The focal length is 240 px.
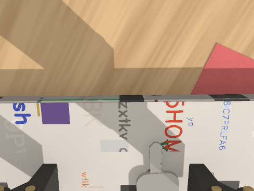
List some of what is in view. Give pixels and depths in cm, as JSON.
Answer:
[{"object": "book", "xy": [120, 144], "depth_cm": 14.7}, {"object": "key", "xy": [157, 184], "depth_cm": 15.0}]

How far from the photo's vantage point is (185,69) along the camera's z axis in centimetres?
14.9

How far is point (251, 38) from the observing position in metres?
0.145

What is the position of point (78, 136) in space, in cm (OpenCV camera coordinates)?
(-2.9, 2.5, 14.5)

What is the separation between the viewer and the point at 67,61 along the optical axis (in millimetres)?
146

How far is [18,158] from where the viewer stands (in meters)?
0.148

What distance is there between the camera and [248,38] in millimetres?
146

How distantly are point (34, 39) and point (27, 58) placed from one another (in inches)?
0.48

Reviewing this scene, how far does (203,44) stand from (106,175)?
0.324 feet

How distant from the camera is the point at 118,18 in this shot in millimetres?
141

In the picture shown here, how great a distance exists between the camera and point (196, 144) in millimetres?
148

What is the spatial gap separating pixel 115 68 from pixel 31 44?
5.2 centimetres

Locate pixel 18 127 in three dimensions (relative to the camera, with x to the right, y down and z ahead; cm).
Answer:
(-6.4, 1.9, 14.3)

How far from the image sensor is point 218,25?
0.143 m

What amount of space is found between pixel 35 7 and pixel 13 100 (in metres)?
0.054
